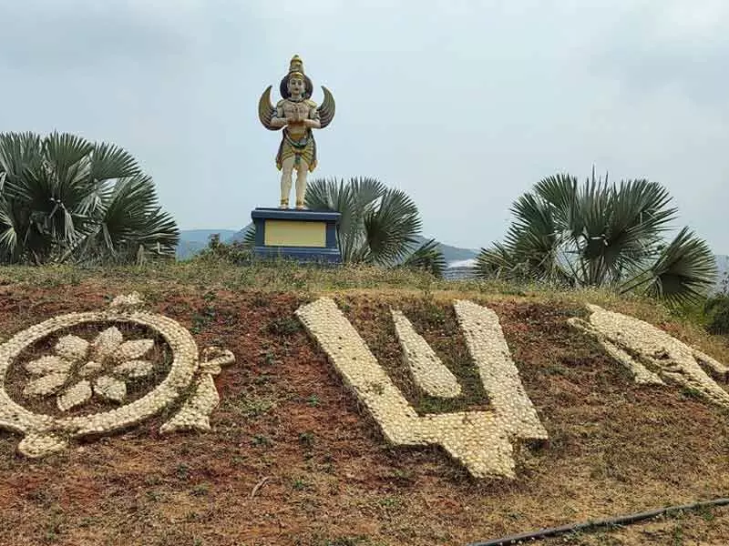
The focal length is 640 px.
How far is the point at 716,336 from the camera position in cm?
1116

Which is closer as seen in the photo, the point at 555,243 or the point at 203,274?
the point at 203,274

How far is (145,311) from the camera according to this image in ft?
25.3

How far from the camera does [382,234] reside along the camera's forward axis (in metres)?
15.3

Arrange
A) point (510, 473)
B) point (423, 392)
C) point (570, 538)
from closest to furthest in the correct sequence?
point (570, 538) → point (510, 473) → point (423, 392)

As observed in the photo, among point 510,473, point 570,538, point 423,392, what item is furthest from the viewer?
point 423,392

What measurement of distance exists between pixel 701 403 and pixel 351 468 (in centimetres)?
449

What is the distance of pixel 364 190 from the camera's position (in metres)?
15.5

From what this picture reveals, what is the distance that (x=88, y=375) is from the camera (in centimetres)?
650

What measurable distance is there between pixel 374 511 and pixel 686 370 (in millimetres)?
5164

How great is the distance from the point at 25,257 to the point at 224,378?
261 inches

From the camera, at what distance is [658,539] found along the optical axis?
474cm

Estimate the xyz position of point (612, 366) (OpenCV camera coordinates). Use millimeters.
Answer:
(3068, 1156, 8048)

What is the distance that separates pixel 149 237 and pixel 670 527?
32.3ft

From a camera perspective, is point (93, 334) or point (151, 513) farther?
point (93, 334)

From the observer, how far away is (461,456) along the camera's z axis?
19.4 ft

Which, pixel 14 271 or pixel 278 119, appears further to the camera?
pixel 278 119

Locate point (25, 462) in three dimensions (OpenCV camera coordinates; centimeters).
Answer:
(-287, 161, 531)

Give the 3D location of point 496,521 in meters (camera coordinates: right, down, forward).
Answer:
(1.02, 1.94, 5.03)

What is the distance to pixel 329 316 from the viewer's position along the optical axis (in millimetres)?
8012

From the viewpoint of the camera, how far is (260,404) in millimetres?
6389

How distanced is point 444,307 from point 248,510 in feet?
14.9

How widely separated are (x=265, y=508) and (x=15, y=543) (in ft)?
5.76
